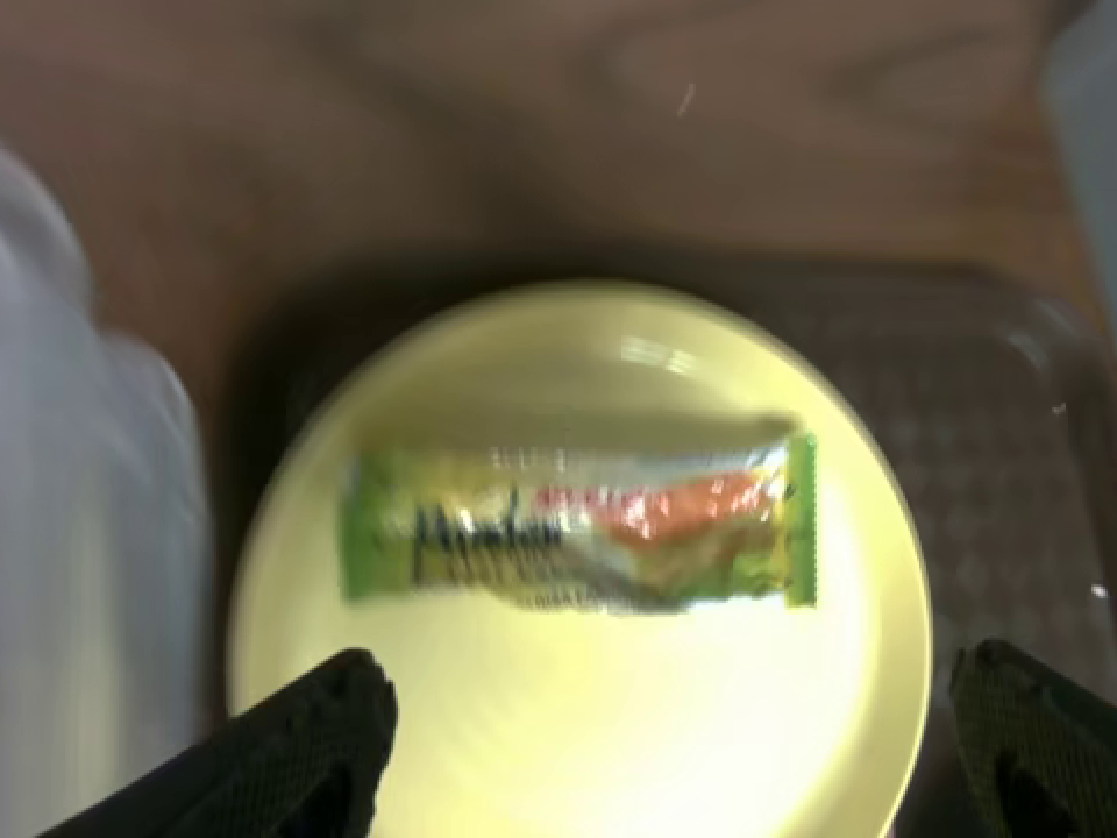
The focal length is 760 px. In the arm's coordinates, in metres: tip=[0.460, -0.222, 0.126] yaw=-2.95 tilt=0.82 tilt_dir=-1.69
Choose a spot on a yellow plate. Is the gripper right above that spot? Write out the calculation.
Yellow plate: pixel (717, 722)
Where the gripper would land: (520, 676)
Offset right in the image ~ 0.057 m
Offset up in the image ~ -0.012 m
Image right, in the arm's axes = (cos(yaw), sin(yaw)) = (cos(-2.95), sin(-2.95)) = (-0.982, -0.190)
Image up, in the arm's axes = (-sin(yaw), cos(yaw)) = (0.190, -0.982)
Move = offset right * image right + offset up * image up = 0.057 * (-0.982, -0.190) + (-0.012) * (0.190, -0.982) = (-0.058, 0.001) m
Goal = tip + move = (0.460, -0.222) + (-0.058, 0.001) = (0.402, -0.221) m
Distance to move = sqrt((-0.058)**2 + 0.001**2) = 0.058 m
Lined up (within 0.02 m)? 0.058 >= 0.02, so no
